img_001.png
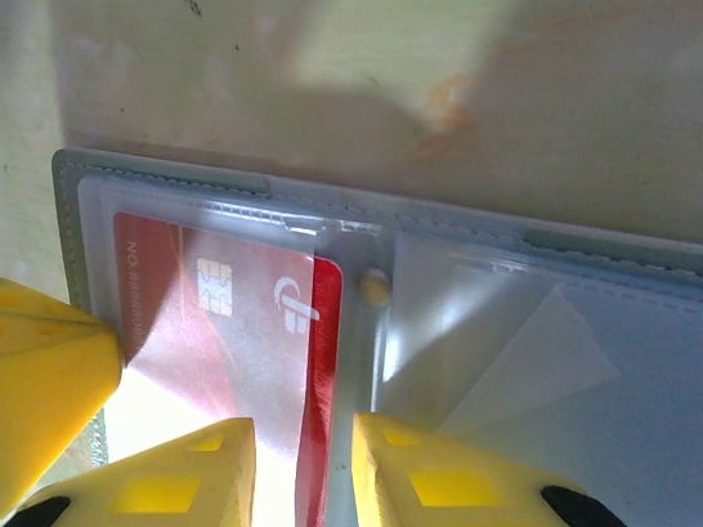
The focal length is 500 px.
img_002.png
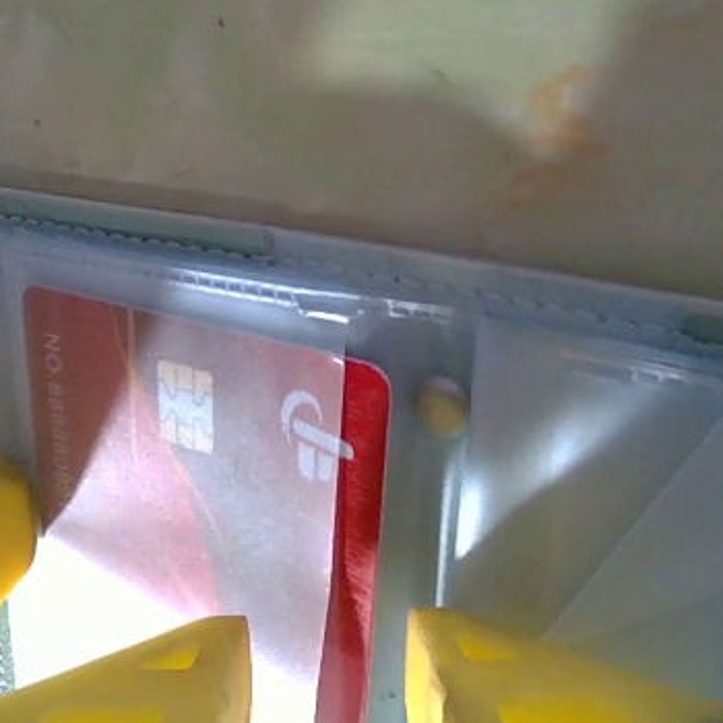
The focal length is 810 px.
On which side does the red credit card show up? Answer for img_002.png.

left

